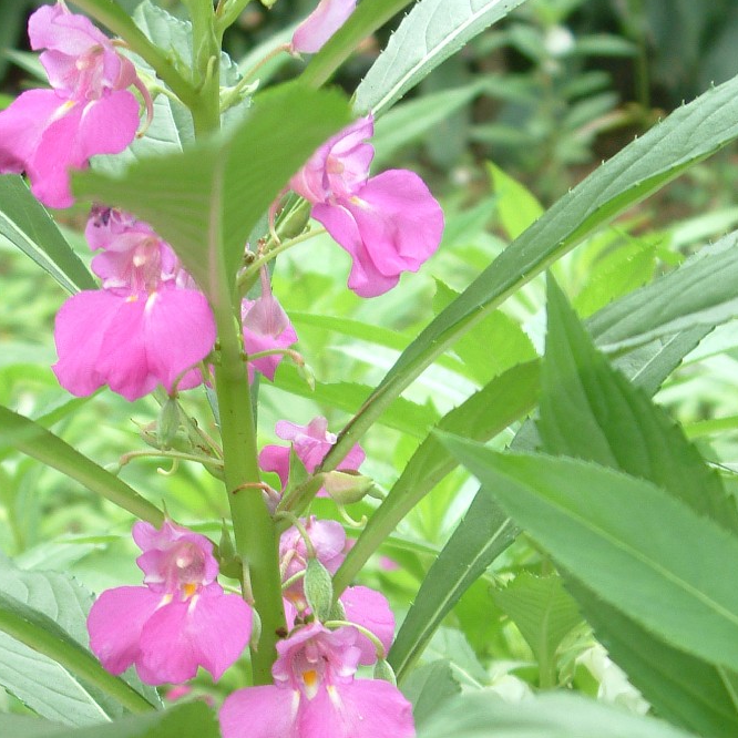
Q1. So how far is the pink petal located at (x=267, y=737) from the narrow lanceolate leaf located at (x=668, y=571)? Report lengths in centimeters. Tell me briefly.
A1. Around 9.6 cm, point to point.

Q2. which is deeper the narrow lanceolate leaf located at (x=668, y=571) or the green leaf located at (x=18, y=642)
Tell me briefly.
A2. The green leaf lies farther out.

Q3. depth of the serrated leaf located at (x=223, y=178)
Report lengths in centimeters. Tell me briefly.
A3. Estimated at 30.7 cm.

